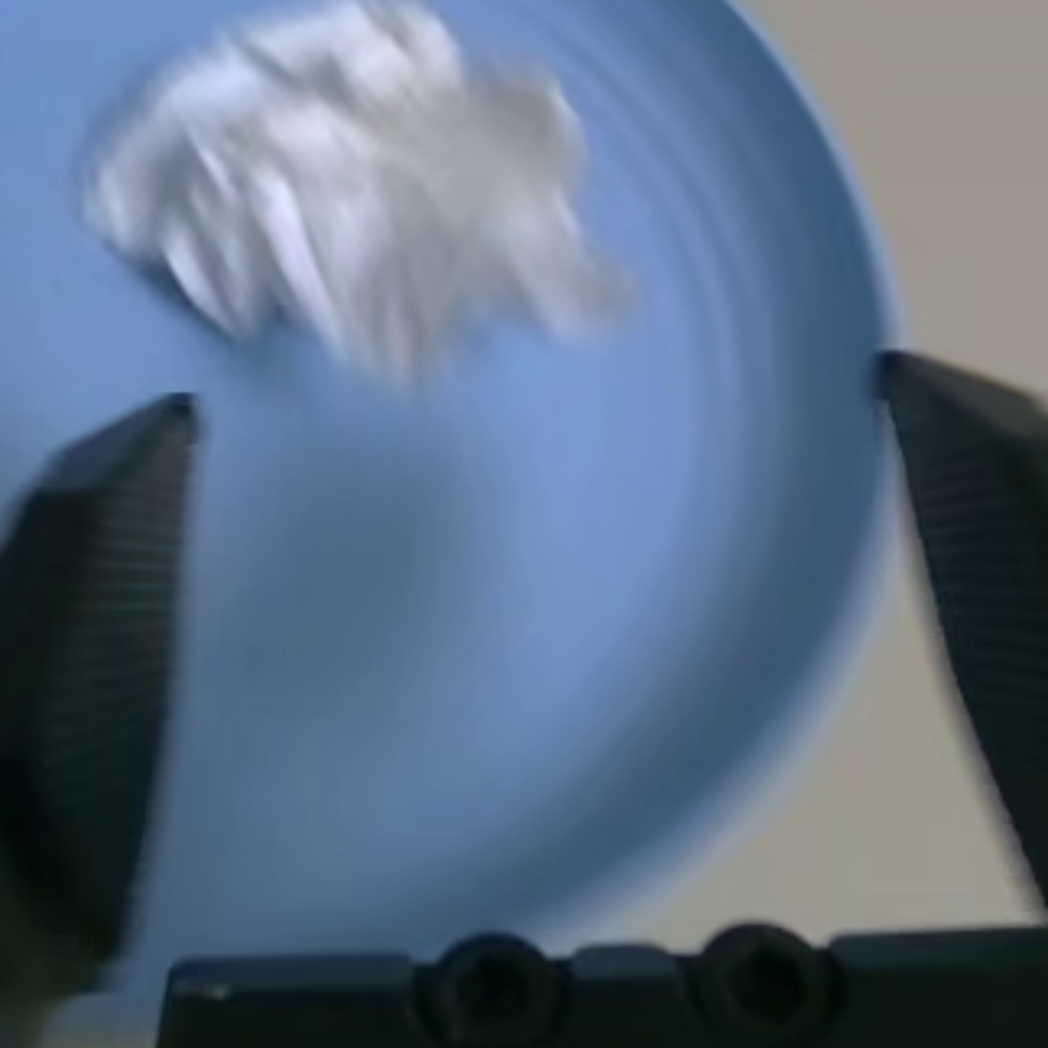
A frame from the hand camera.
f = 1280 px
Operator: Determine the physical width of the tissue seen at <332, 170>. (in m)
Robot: 0.081 m.
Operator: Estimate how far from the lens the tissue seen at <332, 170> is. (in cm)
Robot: 20.8 cm.
